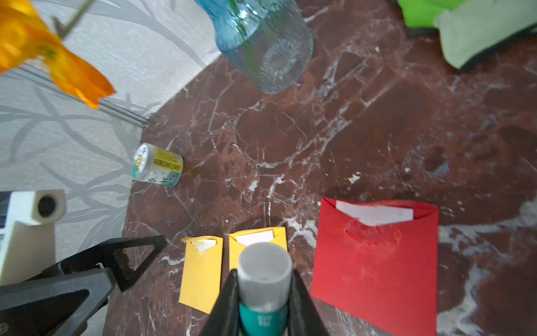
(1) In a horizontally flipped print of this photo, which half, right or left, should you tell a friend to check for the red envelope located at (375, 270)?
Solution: left
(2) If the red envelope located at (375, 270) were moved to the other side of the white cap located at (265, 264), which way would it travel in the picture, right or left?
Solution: left
